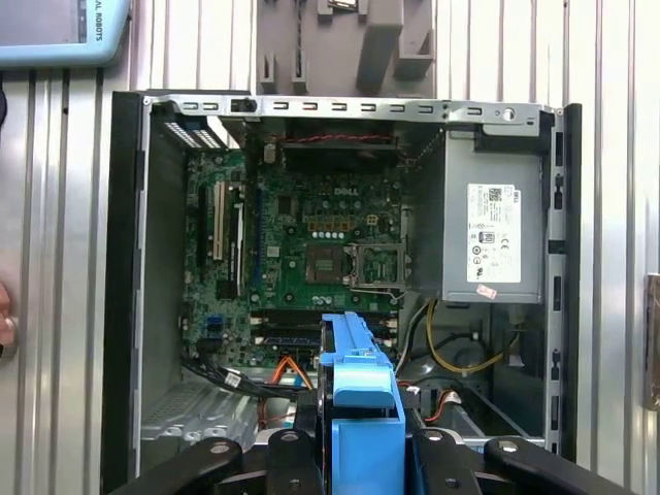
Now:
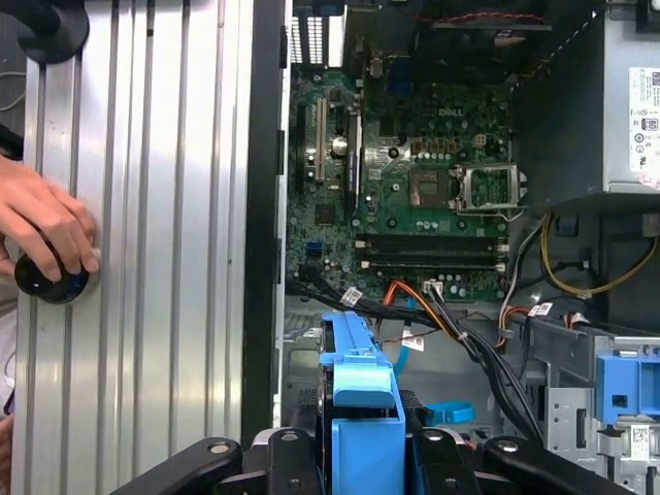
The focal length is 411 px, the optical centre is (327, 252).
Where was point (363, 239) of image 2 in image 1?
[258, 315]
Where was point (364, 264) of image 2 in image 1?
[258, 340]
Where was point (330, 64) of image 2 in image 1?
[231, 147]
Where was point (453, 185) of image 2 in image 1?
[347, 261]
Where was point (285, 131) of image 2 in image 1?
[141, 249]
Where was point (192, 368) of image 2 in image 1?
hidden
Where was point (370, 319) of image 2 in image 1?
[256, 396]
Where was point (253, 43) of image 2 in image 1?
[110, 169]
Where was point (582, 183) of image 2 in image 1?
[434, 284]
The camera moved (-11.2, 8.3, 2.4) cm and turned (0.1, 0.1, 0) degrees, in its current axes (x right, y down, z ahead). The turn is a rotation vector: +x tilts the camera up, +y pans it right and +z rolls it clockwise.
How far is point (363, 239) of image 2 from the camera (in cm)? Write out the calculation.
Same point in image 1: (258, 315)
Lens distortion: small
Corrected for the turn = (258, 315) rotated by (-0.1, -0.1, 0) degrees = (257, 316)
Disparity in x = 257 − 363 = -106 px
Pixels from centre = 257 − 327 = -70 px
Depth = (focal length × move right − pixels from centre × move ahead) ÷ disparity = (411 × (-11.2) − (-70) × 2.4) ÷ (-106) = (-4603.2 − (-168)) ÷ (-106) = -4435.2 ÷ (-106) = 41.8 cm
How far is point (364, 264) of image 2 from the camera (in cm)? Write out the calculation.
Same point in image 1: (258, 340)
Lens distortion: small
Corrected for the turn = (258, 340) rotated by (-0.1, -0.1, 0) degrees = (257, 341)
Disparity in x = 257 − 364 = -107 px
Pixels from centre = 257 − 327 = -70 px
Depth = (focal length × move right − pixels from centre × move ahead) ÷ disparity = (411 × (-11.2) − (-70) × 2.4) ÷ (-107) = (-4603.2 − (-168)) ÷ (-107) = -4435.2 ÷ (-107) = 41.5 cm
